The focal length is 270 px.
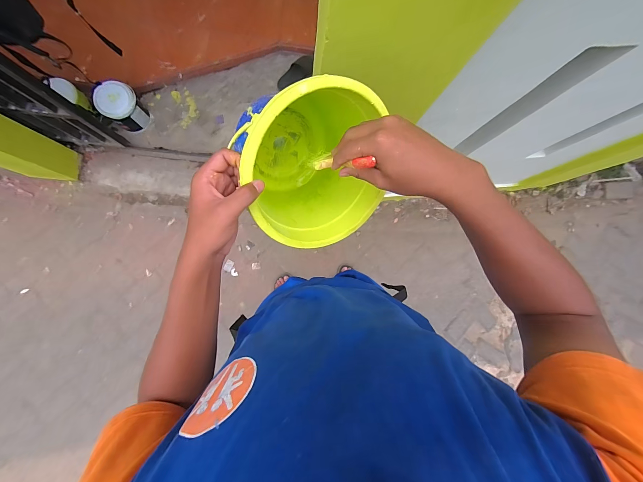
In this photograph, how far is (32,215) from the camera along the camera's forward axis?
147.0cm

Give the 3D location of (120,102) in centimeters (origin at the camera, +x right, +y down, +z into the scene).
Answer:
(-102.2, -70.2, 138.8)

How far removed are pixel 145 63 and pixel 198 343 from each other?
192.4 cm

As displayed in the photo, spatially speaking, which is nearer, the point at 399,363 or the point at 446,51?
the point at 399,363

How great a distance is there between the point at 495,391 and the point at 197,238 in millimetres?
326

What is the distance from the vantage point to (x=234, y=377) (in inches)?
9.87

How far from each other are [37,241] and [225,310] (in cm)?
104.9

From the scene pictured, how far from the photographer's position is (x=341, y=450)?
174mm

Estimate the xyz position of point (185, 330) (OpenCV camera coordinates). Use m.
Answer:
(-0.179, 0.119, 0.360)

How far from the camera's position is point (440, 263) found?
161.9cm

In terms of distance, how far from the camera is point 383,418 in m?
0.188

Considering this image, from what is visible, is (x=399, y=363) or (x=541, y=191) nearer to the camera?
(x=399, y=363)

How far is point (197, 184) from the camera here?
0.320 m

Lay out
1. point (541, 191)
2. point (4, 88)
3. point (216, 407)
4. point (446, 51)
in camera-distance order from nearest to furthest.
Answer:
1. point (216, 407)
2. point (446, 51)
3. point (4, 88)
4. point (541, 191)

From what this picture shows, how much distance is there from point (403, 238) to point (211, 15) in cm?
170.5

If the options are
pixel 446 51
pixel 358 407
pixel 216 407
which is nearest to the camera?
pixel 358 407

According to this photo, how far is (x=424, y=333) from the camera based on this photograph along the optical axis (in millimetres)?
283

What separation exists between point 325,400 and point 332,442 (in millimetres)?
30

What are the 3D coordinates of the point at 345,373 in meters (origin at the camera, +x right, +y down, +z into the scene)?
(0.020, 0.110, 0.226)

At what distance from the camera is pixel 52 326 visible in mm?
1402

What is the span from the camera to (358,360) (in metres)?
0.237

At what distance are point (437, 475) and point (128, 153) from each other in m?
1.874

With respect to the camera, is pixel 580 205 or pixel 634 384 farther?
pixel 580 205
